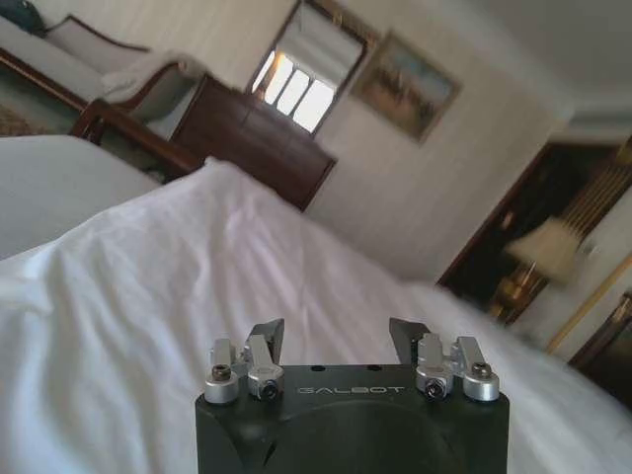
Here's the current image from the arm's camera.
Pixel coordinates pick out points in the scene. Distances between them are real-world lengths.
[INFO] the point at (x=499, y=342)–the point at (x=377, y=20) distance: 287 cm
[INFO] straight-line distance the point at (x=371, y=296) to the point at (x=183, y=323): 73 cm
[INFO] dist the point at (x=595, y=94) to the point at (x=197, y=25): 334 cm
